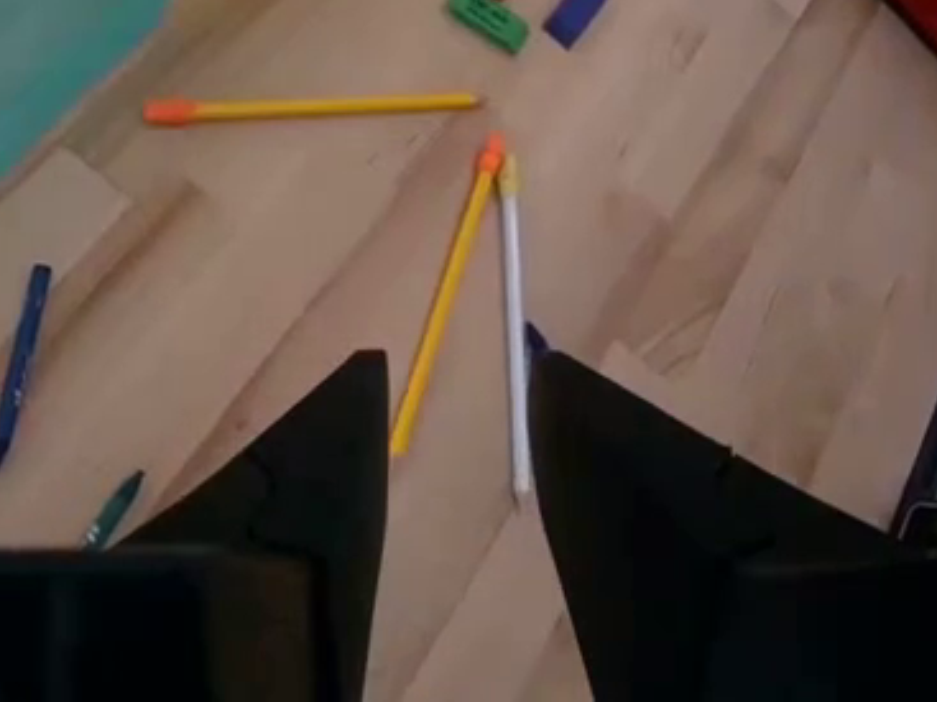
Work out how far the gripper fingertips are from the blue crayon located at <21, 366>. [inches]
11.5 inches

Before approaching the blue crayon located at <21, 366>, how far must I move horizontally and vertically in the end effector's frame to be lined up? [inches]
left: 6.6 inches, then down: 4.3 inches

